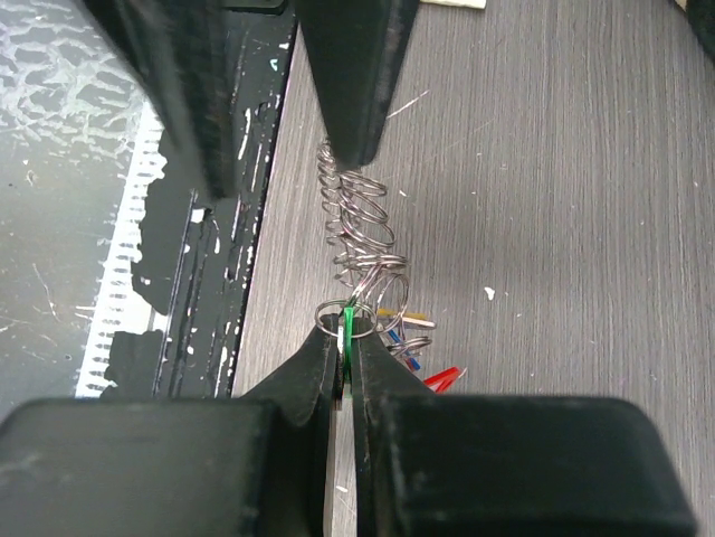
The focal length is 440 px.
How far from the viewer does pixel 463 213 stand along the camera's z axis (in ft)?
1.17

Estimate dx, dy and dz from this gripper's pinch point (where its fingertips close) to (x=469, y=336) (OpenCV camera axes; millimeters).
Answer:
(93, 30, 188)

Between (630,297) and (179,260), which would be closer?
(630,297)

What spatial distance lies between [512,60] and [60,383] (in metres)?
0.47

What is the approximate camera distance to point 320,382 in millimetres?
90

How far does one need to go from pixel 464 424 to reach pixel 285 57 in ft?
1.42

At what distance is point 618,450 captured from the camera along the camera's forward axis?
3.2 centimetres

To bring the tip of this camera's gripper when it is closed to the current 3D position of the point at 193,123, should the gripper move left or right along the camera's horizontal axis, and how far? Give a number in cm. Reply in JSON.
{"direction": "left", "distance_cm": 2.8}

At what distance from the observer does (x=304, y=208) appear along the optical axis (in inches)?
14.62

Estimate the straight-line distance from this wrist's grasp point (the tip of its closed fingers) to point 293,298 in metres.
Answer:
0.21

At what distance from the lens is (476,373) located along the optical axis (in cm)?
33.1

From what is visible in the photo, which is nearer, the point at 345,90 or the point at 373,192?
the point at 345,90

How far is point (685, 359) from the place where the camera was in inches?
12.54

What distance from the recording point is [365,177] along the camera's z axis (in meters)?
0.37

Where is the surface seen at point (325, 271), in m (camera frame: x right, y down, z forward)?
(-0.021, -0.002, 0.358)

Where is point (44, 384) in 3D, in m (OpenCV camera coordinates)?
(-0.255, 0.092, 0.360)

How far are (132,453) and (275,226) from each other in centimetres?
34.6

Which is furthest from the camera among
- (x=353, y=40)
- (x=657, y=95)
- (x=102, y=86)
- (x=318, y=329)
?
(x=102, y=86)

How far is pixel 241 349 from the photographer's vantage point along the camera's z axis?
352 mm

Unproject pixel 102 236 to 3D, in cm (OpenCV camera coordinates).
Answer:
(-21.9, -3.2, 38.2)

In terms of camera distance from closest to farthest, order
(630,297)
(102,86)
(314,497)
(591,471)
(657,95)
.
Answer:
1. (591,471)
2. (314,497)
3. (630,297)
4. (657,95)
5. (102,86)

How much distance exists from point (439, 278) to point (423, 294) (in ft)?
0.06

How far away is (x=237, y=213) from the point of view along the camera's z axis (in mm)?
376

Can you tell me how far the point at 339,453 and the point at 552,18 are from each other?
1.349ft

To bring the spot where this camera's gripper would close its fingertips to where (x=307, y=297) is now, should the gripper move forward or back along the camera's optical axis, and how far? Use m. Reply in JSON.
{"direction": "forward", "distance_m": 0.206}

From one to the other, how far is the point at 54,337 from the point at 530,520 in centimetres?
43.0

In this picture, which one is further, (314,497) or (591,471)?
(314,497)
